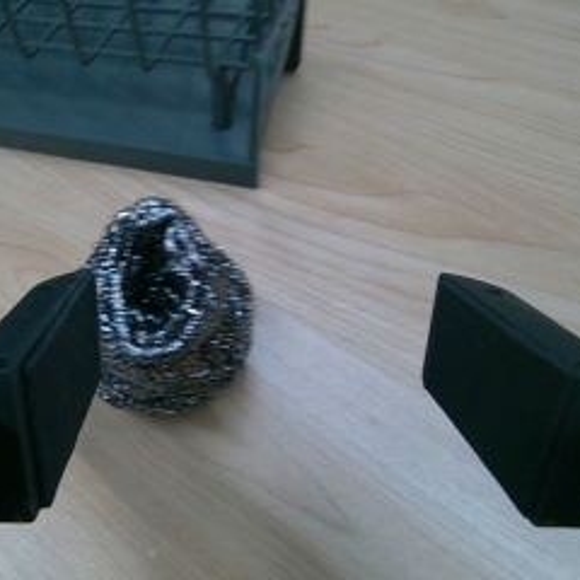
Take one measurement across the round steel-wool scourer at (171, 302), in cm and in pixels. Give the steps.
Actual size ≈ 6.0 cm
Edges: (162, 200), (181, 406)
Apparent size = √((181 - 162)² + (406 - 200)²) = 207 px
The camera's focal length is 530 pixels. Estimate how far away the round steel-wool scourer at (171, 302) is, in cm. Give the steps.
Depth = focal length · actual size / apparent size = 530 · 6.0 / 207 = 15.4 cm
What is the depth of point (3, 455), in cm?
7.0
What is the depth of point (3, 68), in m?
0.26
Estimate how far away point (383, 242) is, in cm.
20.6
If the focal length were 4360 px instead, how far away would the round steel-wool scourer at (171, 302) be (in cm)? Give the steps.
Depth = focal length · actual size / apparent size = 4360 · 6.0 / 207 = 126.4 cm
